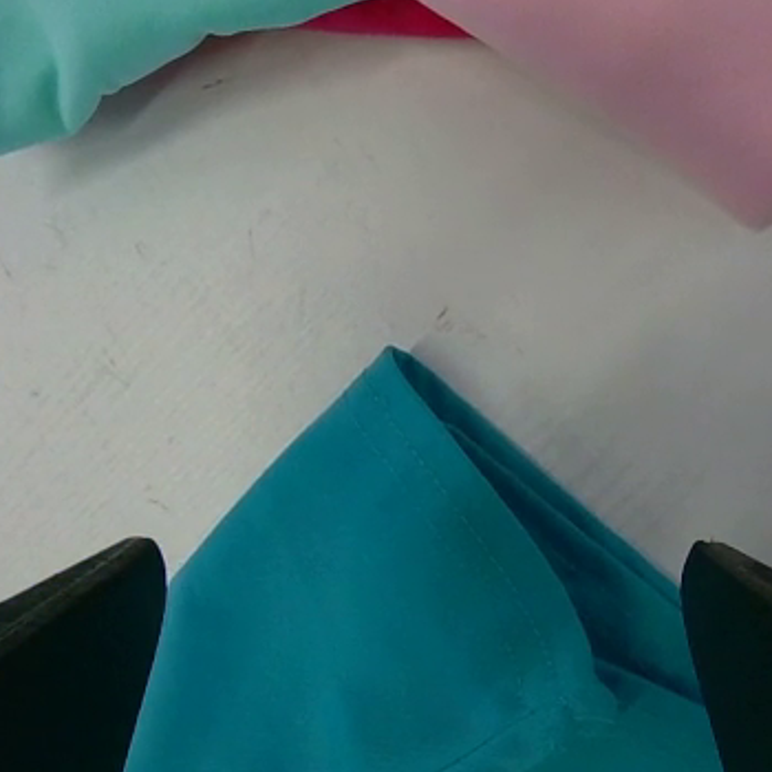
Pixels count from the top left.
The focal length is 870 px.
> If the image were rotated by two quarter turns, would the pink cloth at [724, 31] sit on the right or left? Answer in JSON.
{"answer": "left"}
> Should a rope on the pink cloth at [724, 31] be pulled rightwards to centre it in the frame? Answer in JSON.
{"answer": "no"}
